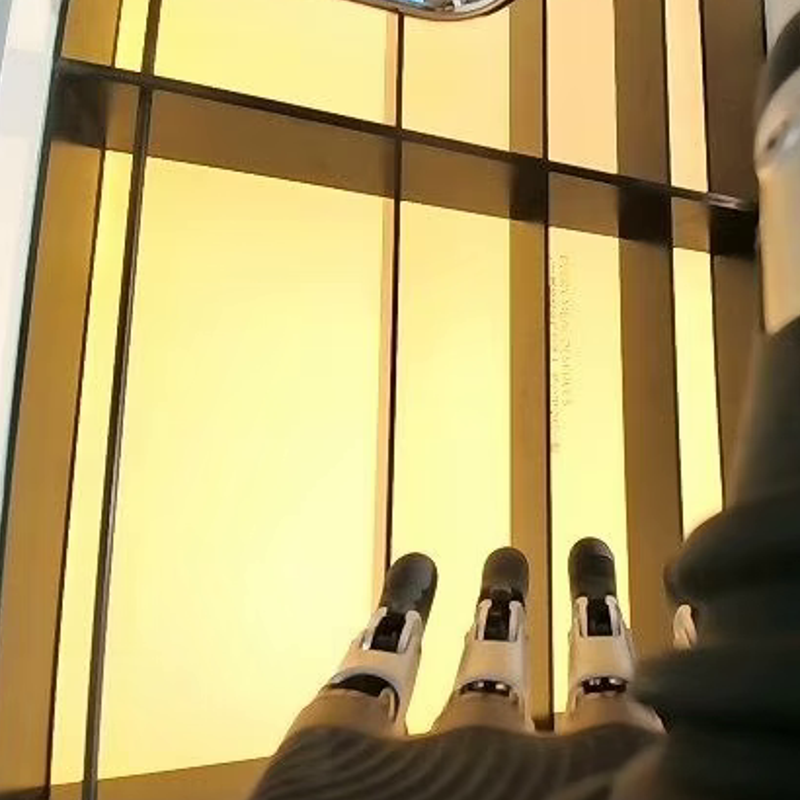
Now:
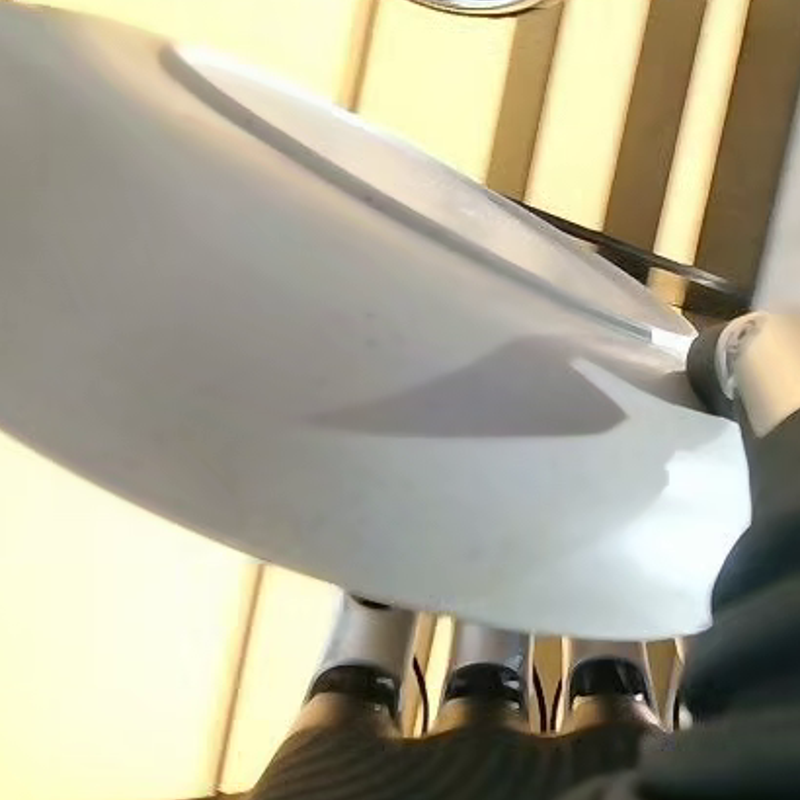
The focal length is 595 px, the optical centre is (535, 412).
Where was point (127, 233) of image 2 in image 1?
out of view
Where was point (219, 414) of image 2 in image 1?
out of view
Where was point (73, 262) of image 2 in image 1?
out of view
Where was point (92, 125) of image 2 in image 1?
out of view
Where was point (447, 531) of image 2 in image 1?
out of view
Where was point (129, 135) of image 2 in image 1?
out of view
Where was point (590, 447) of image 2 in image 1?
out of view
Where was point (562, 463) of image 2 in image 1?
out of view
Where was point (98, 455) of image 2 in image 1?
out of view
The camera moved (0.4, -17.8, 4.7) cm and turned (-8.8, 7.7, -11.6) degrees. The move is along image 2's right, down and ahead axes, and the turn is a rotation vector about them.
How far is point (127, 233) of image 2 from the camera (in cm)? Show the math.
Match in image 1: out of view, so can't triangulate
Estimated depth ≈ 7.8 cm
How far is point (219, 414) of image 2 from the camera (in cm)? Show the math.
Match in image 1: out of view, so can't triangulate
Estimated depth ≈ 7.9 cm
